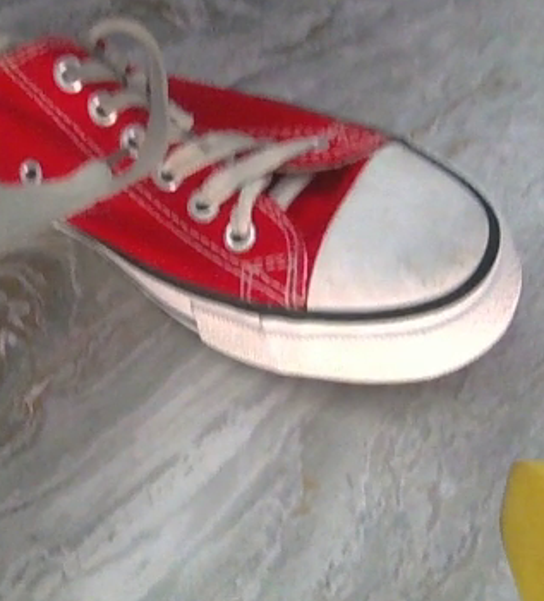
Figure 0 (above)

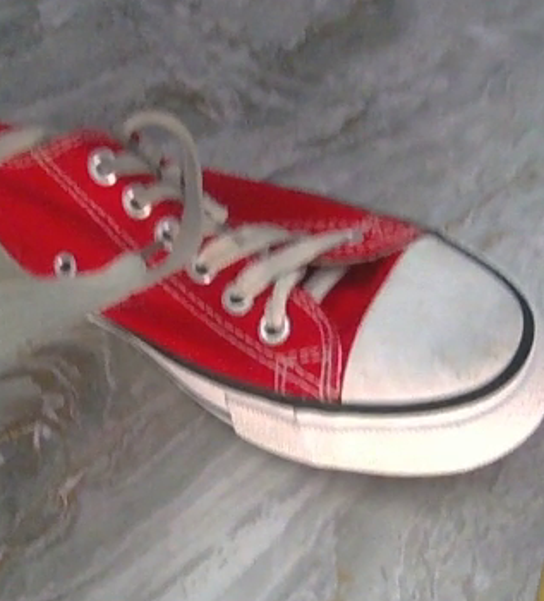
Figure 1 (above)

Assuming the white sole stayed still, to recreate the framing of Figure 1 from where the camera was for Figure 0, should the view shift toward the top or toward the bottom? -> toward the top
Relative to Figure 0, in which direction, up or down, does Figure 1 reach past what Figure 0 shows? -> up
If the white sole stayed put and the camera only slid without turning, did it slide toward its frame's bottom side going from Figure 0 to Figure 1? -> no
